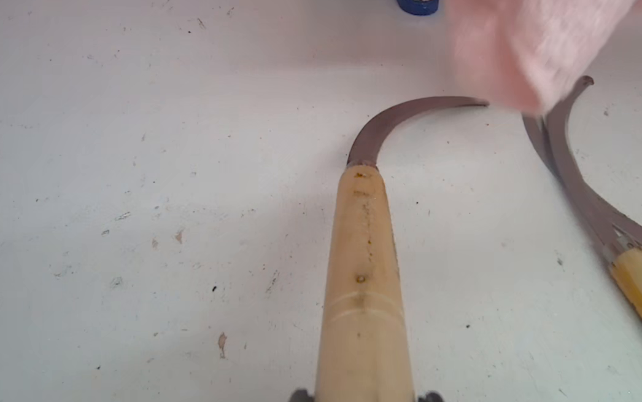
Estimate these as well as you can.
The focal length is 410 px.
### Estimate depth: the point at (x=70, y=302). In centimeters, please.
Looks like 21.2 centimeters.

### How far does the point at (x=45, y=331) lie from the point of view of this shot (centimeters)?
20.5 centimeters from the camera.

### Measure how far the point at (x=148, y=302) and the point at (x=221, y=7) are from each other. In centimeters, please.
Approximately 25.9 centimeters.

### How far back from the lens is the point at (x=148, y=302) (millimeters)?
211 millimeters or so.

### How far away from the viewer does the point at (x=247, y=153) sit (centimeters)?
It's roughly 26.6 centimeters from the lens.

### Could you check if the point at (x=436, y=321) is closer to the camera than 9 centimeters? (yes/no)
No.

